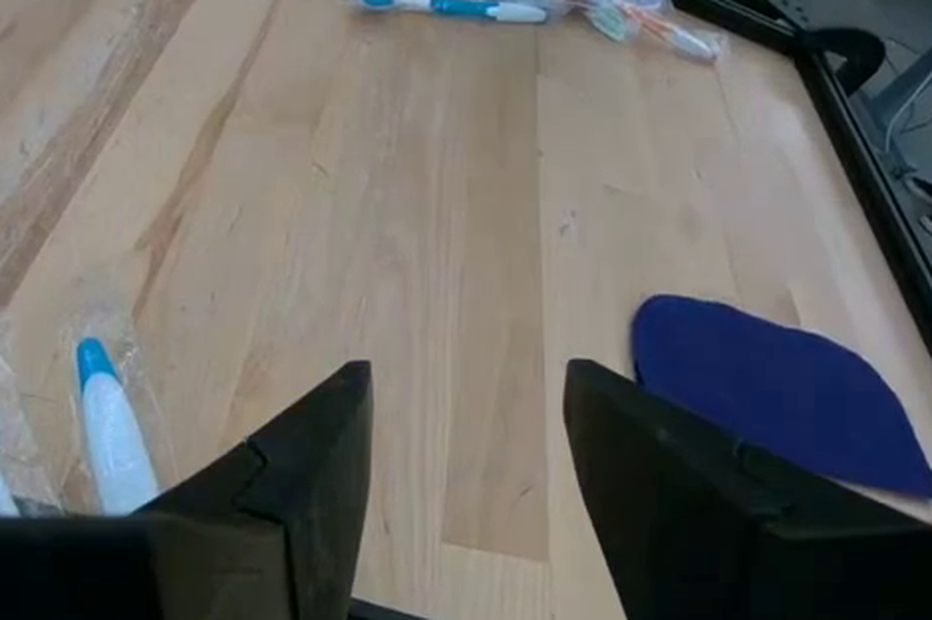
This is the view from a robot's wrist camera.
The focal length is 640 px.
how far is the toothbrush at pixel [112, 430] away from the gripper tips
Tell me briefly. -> The straight-line distance between the gripper tips and the toothbrush at pixel [112, 430] is 11.2 centimeters.
